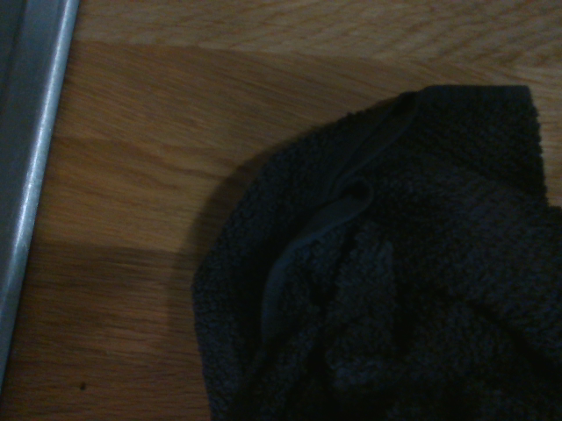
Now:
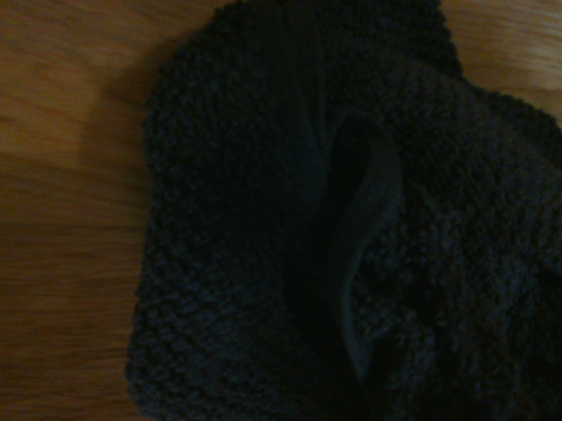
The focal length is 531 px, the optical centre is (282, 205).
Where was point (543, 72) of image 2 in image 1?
out of view
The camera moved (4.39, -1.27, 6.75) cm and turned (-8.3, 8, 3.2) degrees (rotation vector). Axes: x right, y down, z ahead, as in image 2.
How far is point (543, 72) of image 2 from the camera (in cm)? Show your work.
Match in image 1: out of view, so can't triangulate
Estimated depth ≈ 18.8 cm
